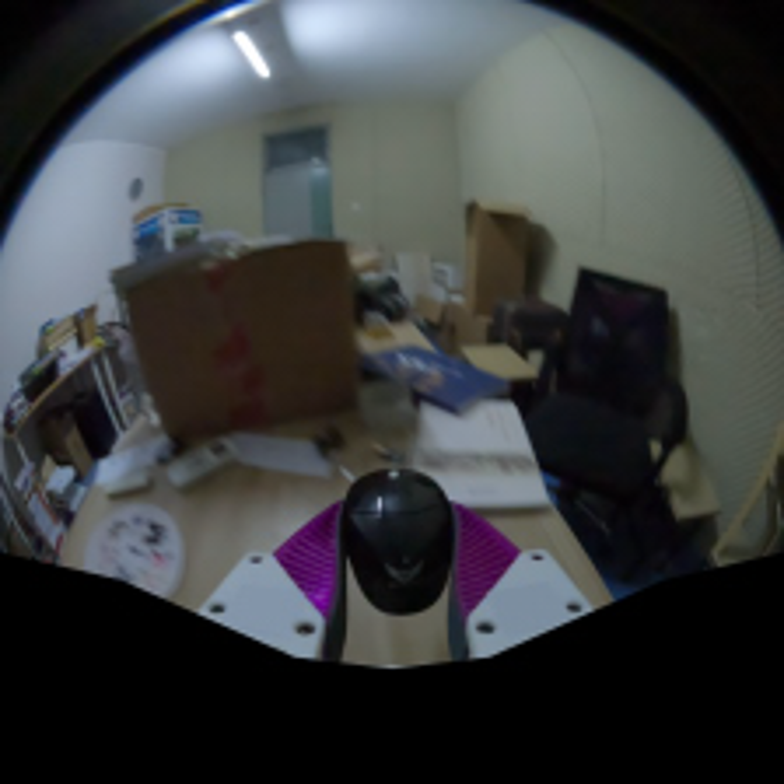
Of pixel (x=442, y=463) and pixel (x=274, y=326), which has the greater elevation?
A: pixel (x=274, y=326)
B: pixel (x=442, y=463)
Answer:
A: pixel (x=274, y=326)
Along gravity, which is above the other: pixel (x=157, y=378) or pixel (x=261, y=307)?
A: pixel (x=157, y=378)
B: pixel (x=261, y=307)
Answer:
B: pixel (x=261, y=307)
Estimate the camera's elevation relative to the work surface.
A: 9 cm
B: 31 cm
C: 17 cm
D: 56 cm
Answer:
B: 31 cm
